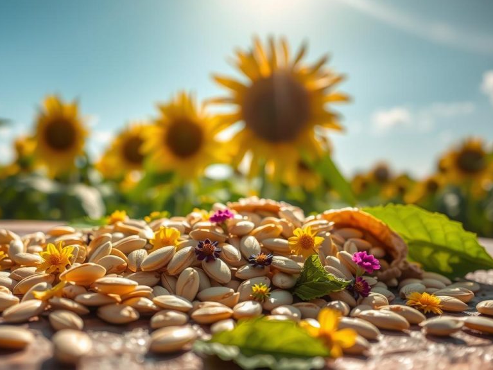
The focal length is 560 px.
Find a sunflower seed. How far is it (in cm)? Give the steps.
Pixel: (384, 319)
Edge pixels: (359, 313), (409, 324)
Apparent size = √((409 − 359)² + (324 − 313)²) = 51 px
True size ≈ 1.3 cm
Depth = focal length × true size ÷ apparent size = 560 × 1.3 ÷ 51 = 14.3 cm
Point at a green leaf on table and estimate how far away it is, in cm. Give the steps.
Pixel: (316, 281)
Edge pixels: (296, 279), (349, 282)
Apparent size = √((349 − 296)² + (282 − 279)²) = 53 px
True size ≈ 1.4 cm
Depth = focal length × true size ÷ apparent size = 560 × 1.4 ÷ 53 = 14.8 cm
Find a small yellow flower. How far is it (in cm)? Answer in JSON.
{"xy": [331, 332], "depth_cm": 12.6}
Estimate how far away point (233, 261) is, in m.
0.164
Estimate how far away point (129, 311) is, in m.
0.140
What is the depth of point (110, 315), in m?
0.138
